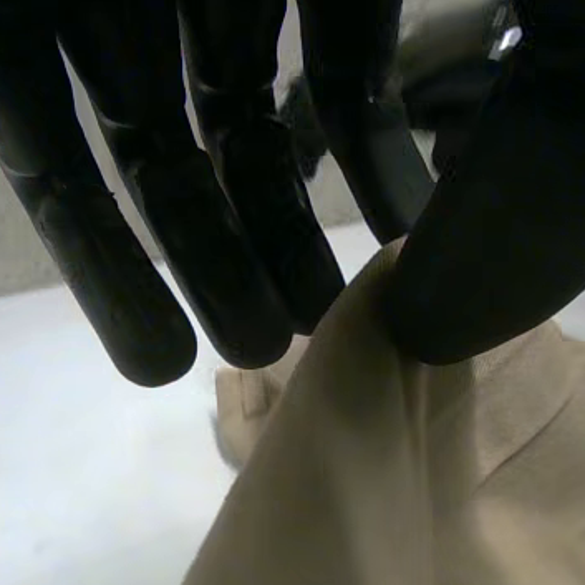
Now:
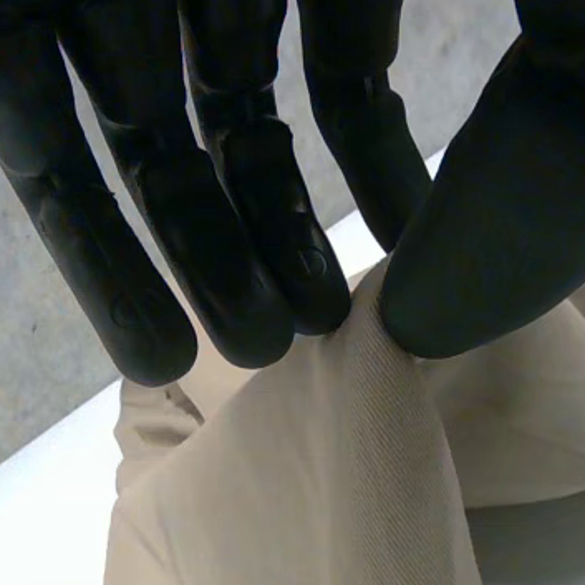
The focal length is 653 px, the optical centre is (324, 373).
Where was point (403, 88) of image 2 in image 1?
hidden
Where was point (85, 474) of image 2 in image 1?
out of view
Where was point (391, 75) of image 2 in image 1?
hidden
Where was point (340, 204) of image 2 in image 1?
hidden
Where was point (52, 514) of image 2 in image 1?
out of view
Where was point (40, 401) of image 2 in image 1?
out of view
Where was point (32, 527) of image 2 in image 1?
out of view
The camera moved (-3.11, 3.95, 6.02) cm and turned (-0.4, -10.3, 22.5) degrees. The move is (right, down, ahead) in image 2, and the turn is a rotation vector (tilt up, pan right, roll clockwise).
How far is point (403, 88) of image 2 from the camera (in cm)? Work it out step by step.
Same point in image 1: hidden, so can't triangulate
Estimated depth ≈ 83.4 cm
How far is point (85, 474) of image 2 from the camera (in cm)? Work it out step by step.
Same point in image 1: out of view, so can't triangulate
Estimated depth ≈ 54.0 cm
